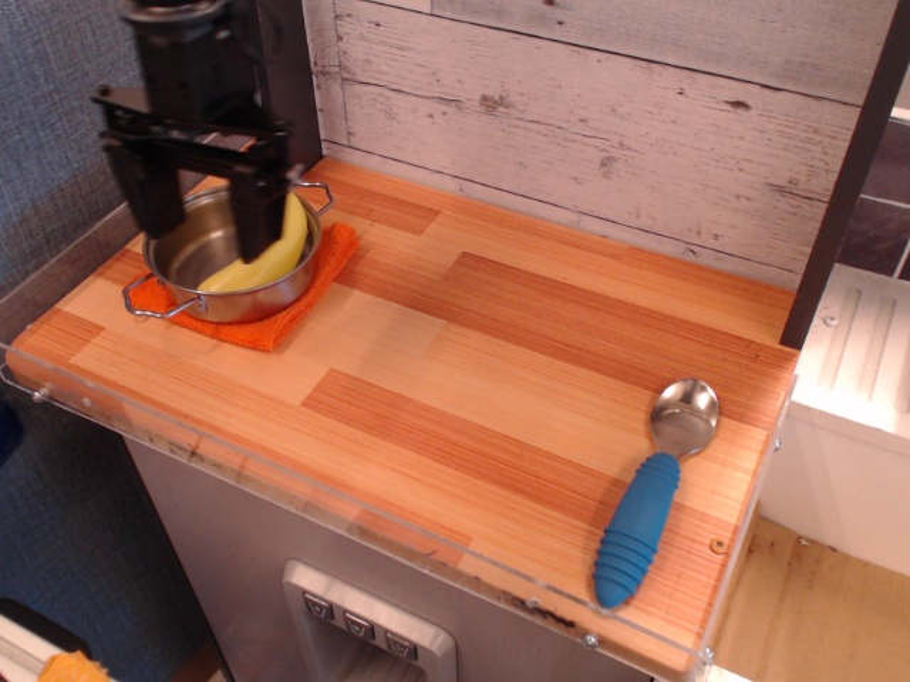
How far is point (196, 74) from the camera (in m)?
0.354
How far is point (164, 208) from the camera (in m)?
0.416
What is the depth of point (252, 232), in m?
0.382
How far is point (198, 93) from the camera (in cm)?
35.7
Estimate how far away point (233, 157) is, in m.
0.379
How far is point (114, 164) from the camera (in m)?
0.393
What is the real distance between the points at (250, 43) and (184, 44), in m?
0.043
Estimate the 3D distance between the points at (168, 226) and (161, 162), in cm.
3.9
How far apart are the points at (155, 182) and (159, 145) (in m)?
0.024
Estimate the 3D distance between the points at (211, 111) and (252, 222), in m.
0.049
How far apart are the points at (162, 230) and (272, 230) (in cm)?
6.0
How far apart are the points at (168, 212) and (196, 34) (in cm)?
10.1
